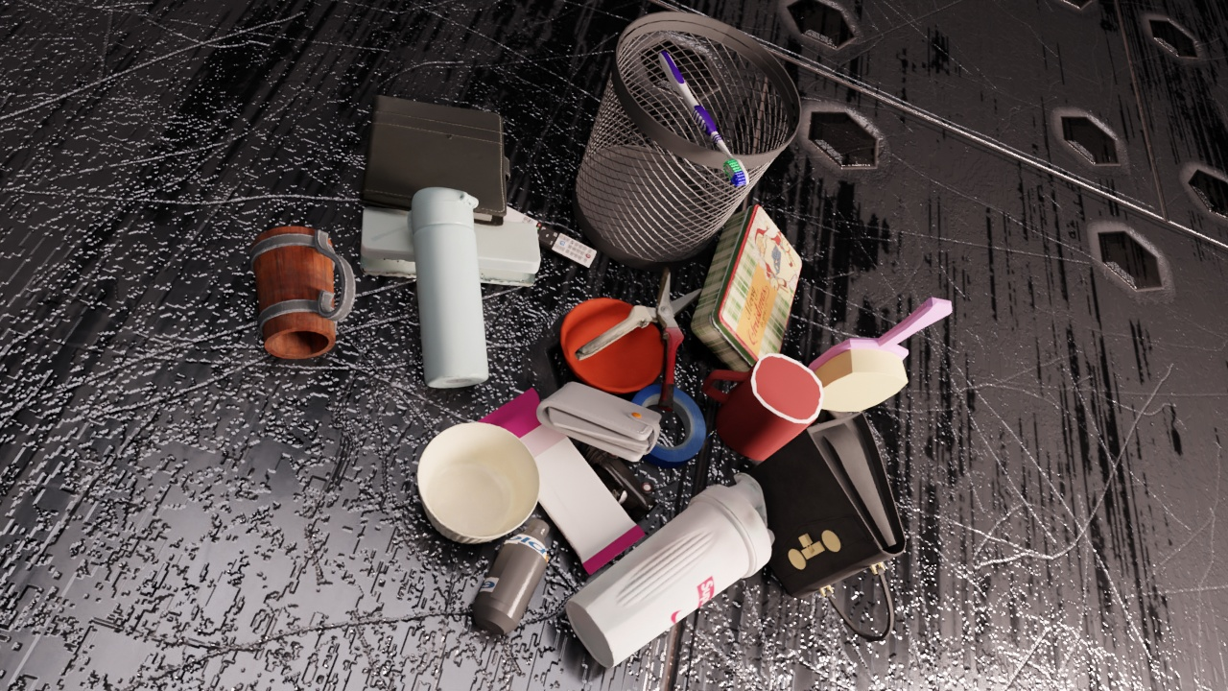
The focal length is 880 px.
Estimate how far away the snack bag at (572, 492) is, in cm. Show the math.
Edges: (509, 401), (618, 556)
Physical size ≈ 19.1 cm
Apparent size = √((618 - 509)² + (556 - 401)²) = 189 px
Distance from the camera = focal length · physical size / apparent size = 880 · 19.1 / 189 = 88.9 cm
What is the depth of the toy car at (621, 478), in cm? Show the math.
Edges: (581, 443), (645, 517)
Physical size ≈ 9.9 cm
Apparent size = √((645 - 581)² + (517 - 443)²) = 98 px
Distance from the camera = focal length · physical size / apparent size = 880 · 9.9 / 98 = 88.9 cm
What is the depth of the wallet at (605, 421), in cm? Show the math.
Edges: (541, 400), (655, 445)
Physical size ≈ 12.4 cm
Apparent size = √((655 - 541)² + (445 - 400)²) = 123 px
Distance from the camera = focal length · physical size / apparent size = 880 · 12.4 / 123 = 88.7 cm
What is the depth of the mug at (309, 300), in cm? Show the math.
Edges: (303, 227), (303, 359)
Physical size ≈ 13.1 cm
Apparent size = 359 - 227 = 132 px
Distance from the camera = focal length · physical size / apparent size = 880 · 13.1 / 132 = 87.3 cm
